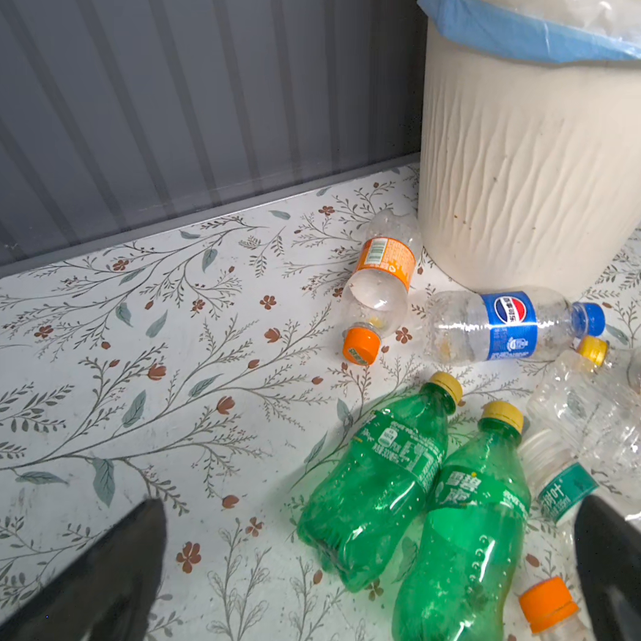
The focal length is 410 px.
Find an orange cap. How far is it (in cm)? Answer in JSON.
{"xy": [548, 605], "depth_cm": 23.8}
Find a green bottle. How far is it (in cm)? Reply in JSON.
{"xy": [455, 589], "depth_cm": 23.2}
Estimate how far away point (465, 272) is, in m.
0.424
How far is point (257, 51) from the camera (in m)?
0.444
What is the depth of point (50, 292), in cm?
42.7
